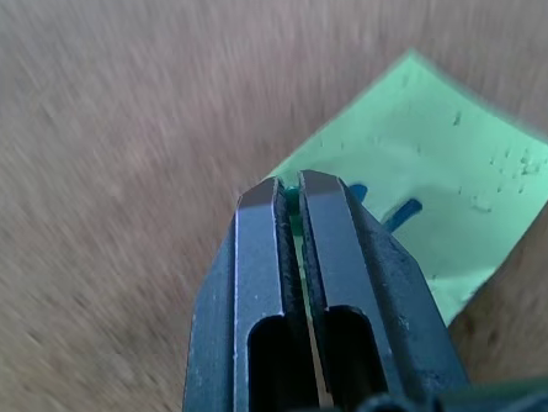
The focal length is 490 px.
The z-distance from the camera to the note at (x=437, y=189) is 4.6 inches.
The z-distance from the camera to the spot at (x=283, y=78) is 6.2 inches.
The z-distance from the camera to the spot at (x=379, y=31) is 6.3 inches.
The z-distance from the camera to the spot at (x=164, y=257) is 5.3 inches.
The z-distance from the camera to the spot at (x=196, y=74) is 6.4 inches.
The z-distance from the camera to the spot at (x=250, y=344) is 2.5 inches.
